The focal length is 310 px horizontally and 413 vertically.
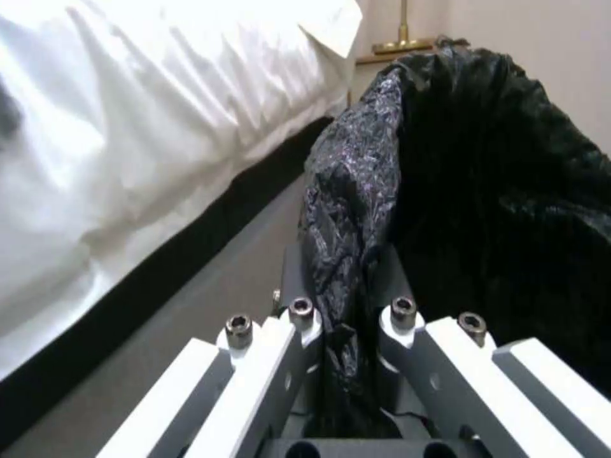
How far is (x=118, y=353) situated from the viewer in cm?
41.3

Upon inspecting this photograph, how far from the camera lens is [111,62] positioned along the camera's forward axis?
0.323m

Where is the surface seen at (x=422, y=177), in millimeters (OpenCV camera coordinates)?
(66, -23, 181)

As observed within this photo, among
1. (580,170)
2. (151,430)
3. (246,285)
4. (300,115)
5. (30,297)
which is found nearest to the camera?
(151,430)

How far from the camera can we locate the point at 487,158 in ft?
0.615

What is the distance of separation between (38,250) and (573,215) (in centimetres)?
38.1

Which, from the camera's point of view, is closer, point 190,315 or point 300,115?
point 190,315

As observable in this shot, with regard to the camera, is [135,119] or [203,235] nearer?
[135,119]

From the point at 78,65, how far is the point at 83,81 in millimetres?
11

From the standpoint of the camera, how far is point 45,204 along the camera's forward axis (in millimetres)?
252

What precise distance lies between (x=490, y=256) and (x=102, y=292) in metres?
0.332

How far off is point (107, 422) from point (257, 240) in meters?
0.373

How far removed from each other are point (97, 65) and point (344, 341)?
339mm

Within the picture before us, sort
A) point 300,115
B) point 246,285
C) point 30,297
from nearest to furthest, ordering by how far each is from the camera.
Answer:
point 30,297
point 246,285
point 300,115

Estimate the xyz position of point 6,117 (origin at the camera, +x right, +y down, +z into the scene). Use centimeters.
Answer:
(-22.3, -6.3, 22.9)

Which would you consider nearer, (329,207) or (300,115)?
(329,207)

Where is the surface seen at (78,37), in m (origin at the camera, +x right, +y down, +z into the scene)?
(-0.218, -0.138, 0.293)

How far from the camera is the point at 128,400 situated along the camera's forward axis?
0.433 m

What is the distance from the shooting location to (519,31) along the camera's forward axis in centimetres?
115.9

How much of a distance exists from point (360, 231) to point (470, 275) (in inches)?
5.55

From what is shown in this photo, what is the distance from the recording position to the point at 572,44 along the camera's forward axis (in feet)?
3.656

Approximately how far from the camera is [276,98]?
0.668 metres

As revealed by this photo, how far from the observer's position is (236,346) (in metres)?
0.089
